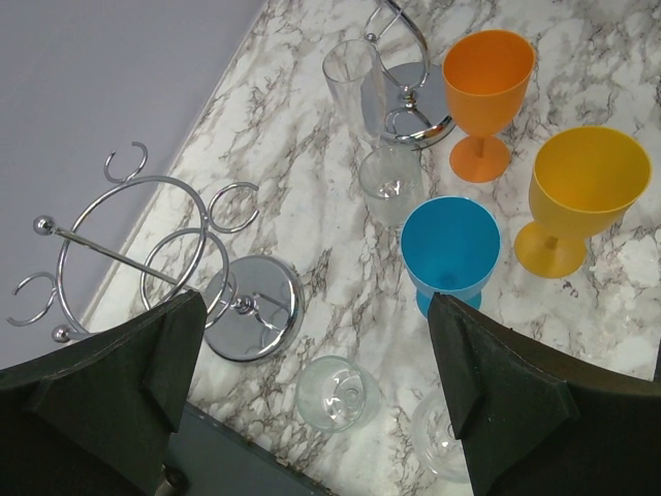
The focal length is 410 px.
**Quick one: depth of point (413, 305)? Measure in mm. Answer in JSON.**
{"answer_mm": 490}

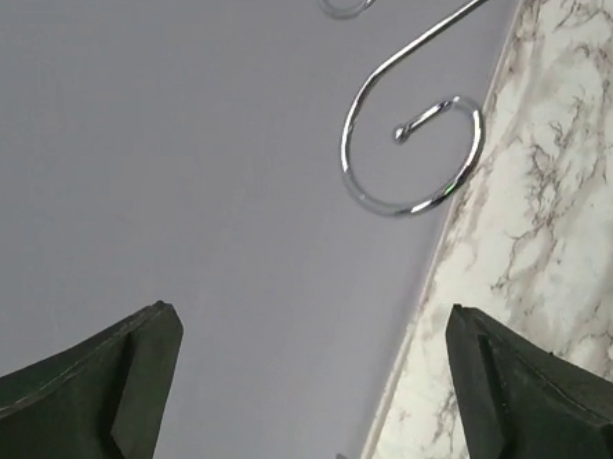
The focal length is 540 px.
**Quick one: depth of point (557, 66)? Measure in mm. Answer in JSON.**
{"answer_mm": 532}

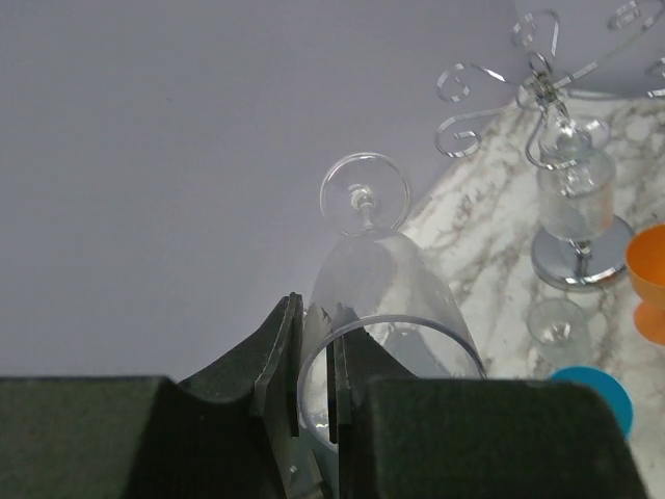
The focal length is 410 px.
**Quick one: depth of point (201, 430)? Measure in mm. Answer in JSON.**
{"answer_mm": 38}

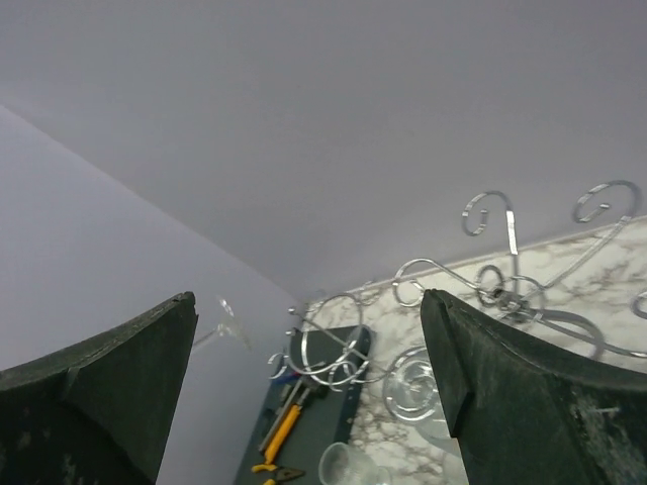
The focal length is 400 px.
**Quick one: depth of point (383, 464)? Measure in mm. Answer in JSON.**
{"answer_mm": 702}

